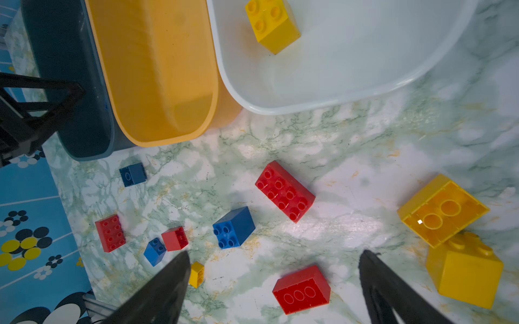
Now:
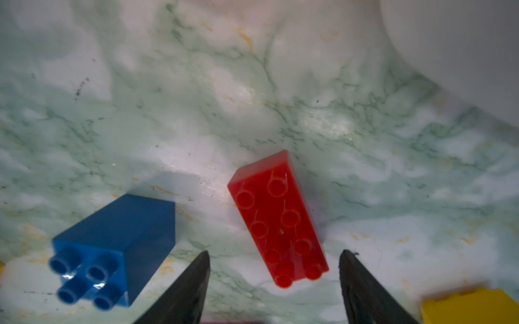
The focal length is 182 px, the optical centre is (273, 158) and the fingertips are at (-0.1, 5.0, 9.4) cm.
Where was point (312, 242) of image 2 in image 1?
[292, 192]
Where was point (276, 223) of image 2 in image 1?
[275, 190]
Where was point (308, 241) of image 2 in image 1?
[290, 192]
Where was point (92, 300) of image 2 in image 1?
[228, 243]
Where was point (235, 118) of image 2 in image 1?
[252, 158]
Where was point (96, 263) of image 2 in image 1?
[224, 226]
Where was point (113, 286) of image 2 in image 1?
[233, 237]
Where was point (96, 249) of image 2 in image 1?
[223, 222]
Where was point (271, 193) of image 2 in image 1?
[266, 178]
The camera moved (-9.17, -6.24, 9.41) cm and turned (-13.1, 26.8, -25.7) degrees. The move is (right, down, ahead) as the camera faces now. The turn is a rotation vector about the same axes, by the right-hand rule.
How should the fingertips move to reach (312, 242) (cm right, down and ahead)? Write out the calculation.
Same point in image 1: (292, 192)
Lens distortion: small
Without the rotation = (292, 192) rotated by (13.1, -26.8, 25.7) degrees = (198, 137)
Disparity in x = 198 - 312 = -114 px
Pixels from centre = 198 - 273 = -75 px
Depth = (focal length · move right - pixels from centre · move ahead) / disparity = (182 · (-9.17) - (-75) · 9.41) / (-114) = (-1668.94 - (-705.75)) / (-114) = -963.19 / (-114) = 8.4 cm
Right of the camera ≈ 1.8 cm
Down from the camera ≈ 3.7 cm
Offset = (right, down, depth) - fingertips = (1.8, 3.7, 8.4) - (-0.1, 5.0, 9.4) = (1.9, -1.3, -1.0) cm
Is that point where the fingertips would close? maybe
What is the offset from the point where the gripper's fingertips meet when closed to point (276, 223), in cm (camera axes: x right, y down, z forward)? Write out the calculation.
Same point in image 1: (275, 190)
Lens distortion: small
Without the rotation = (275, 190) rotated by (13.1, -26.8, 25.7) degrees = (180, 127)
Disparity in x = 180 - 276 = -96 px
Pixels from centre = 180 - 273 = -93 px
Depth = (focal length · move right - pixels from centre · move ahead) / disparity = (182 · (-9.17) - (-93) · 9.41) / (-96) = (-1668.94 - (-875.13)) / (-96) = -793.81 / (-96) = 8.3 cm
Right of the camera ≈ 0.1 cm
Down from the camera ≈ 2.8 cm
Offset = (right, down, depth) - fingertips = (0.1, 2.8, 8.3) - (-0.1, 5.0, 9.4) = (0.2, -2.2, -1.1) cm
Is that point where the fingertips would close? no
